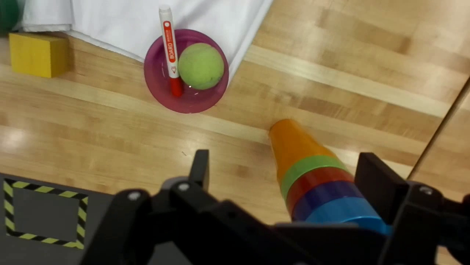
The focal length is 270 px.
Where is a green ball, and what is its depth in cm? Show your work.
Pixel: (201, 66)
Opposite edges: (178, 66), (224, 66)
Apparent size = 224 - 178 = 46 px
True size ~ 6.2 cm
Depth = focal length * true size / apparent size = 270 * 6.2 / 46 = 36.4 cm
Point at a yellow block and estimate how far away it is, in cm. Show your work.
Pixel: (38, 50)
Opposite edges: (36, 75), (41, 35)
Apparent size = sqrt((41 - 36)**2 + (75 - 35)**2) = 40 px
True size ~ 5.5 cm
Depth = focal length * true size / apparent size = 270 * 5.5 / 40 = 37.1 cm
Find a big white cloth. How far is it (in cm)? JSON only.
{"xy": [116, 24], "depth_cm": 38.9}
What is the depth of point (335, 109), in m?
0.459
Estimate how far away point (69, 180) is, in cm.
48.8
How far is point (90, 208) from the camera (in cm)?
160.9
